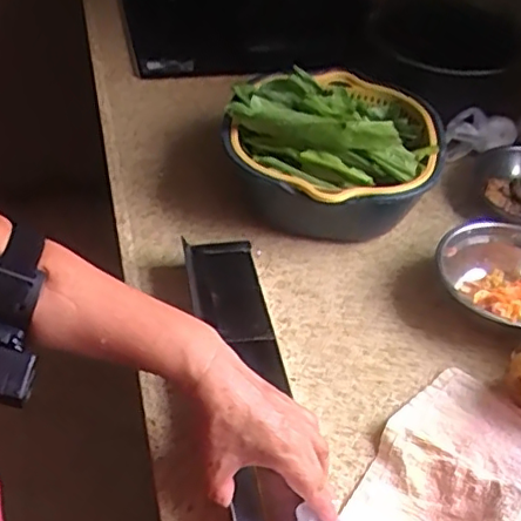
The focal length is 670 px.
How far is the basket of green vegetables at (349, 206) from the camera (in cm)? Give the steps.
Opposite edges: (222, 144), (442, 144)
True size: about 24.6 cm
Size in the image = 442 - 222 = 220 px
Depth = focal length * true size / size in the image = 670 * 24.6 / 220 = 74.9 cm
